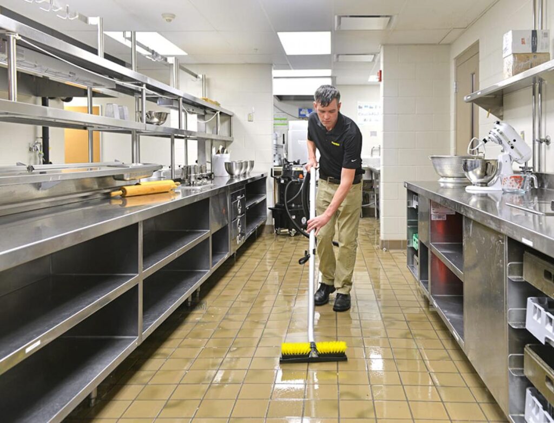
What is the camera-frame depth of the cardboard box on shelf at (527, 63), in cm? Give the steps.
Opposite edges: (503, 72), (549, 53)
Real span parallel to the image plane ≈ 33.5 cm
Apparent span = √((549 - 503)² + (72 - 53)²) = 50 px
Focal length ≈ 520 px
Depth = focal length × real span / apparent span = 520 × 33.5 / 50 = 348.4 cm
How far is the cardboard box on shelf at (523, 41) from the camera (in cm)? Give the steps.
Opposite edges: (502, 44), (549, 39)
Real span parallel to the image plane ≈ 31.4 cm
Apparent span = √((549 - 502)² + (44 - 39)²) = 47 px
Depth = focal length × real span / apparent span = 520 × 31.4 / 47 = 347.4 cm
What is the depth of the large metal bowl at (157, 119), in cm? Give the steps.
Opposite edges: (145, 117), (167, 118)
Real span parallel to the image plane ≈ 21.3 cm
Apparent span = √((167 - 145)² + (118 - 117)²) = 22 px
Depth = focal length × real span / apparent span = 520 × 21.3 / 22 = 503.5 cm
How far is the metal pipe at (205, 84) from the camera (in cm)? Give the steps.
Opposite edges: (204, 74), (205, 97)
Real span parallel to the image plane ≈ 34.1 cm
Apparent span = √((205 - 204)² + (97 - 74)²) = 23 px
Depth = focal length × real span / apparent span = 520 × 34.1 / 23 = 771.0 cm
